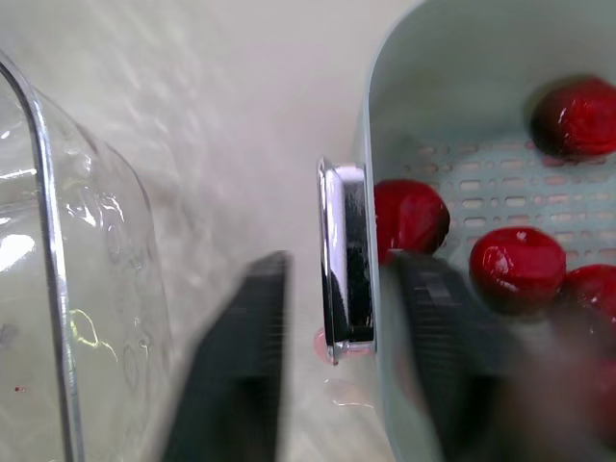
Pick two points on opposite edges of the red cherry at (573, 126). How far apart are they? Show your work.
Actual size ~ 2.6 cm
Edge pixels: (573, 84), (573, 158)
Size in pixels = 158 - 84 = 74 px
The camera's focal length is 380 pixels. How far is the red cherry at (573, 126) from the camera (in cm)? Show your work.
Distance = focal length * actual size / size in pixels = 380 * 2.6 / 74 = 13.4 cm
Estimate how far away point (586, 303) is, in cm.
12.0
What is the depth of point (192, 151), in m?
0.153
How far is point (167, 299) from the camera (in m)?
0.143
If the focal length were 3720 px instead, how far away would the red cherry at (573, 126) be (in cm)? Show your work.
Distance = focal length * actual size / size in pixels = 3720 * 2.6 / 74 = 130.7 cm
